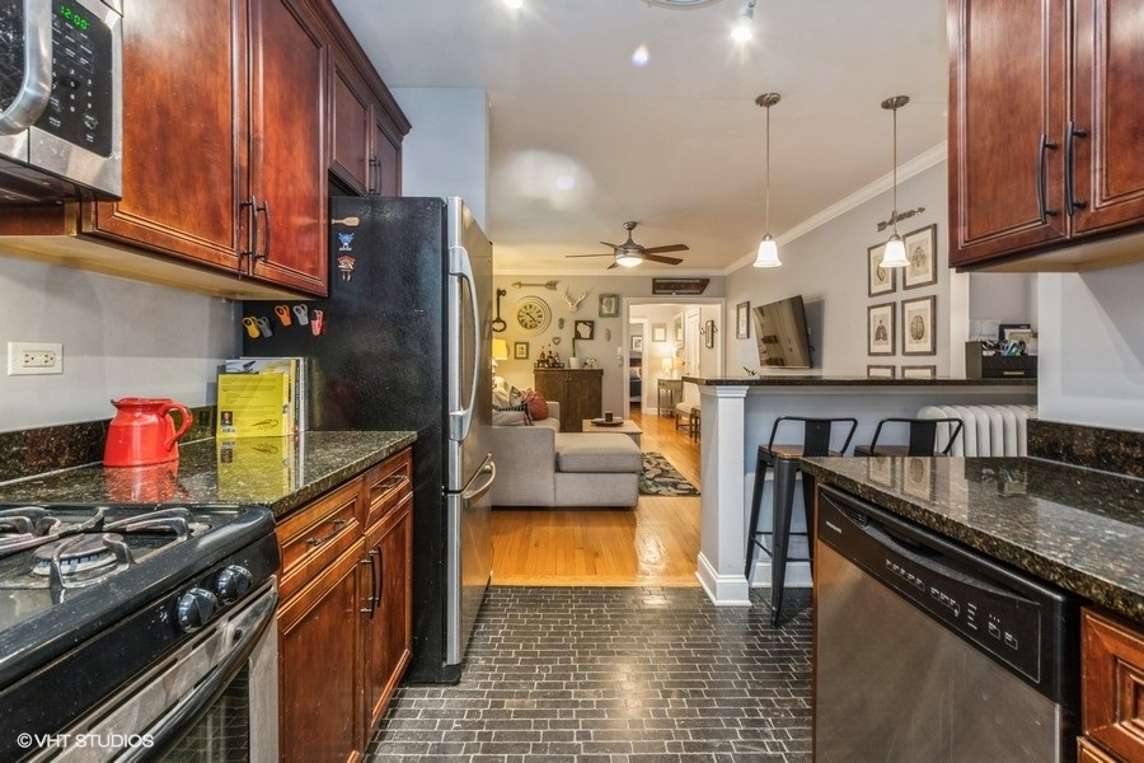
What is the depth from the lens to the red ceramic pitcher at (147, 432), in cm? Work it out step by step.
Edge pixels: (108, 427), (190, 427)
Real size across the line of sight ≈ 21.2 cm
Size in the image = 190 - 108 = 82 px
Focal length ≈ 480 px
Distance from the camera = focal length × real size / size in the image = 480 × 21.2 / 82 = 124.1 cm
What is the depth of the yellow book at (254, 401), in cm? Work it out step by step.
Edge pixels: (216, 405), (293, 405)
Real size across the line of sight ≈ 25.8 cm
Size in the image = 293 - 216 = 77 px
Distance from the camera = focal length × real size / size in the image = 480 × 25.8 / 77 = 160.8 cm
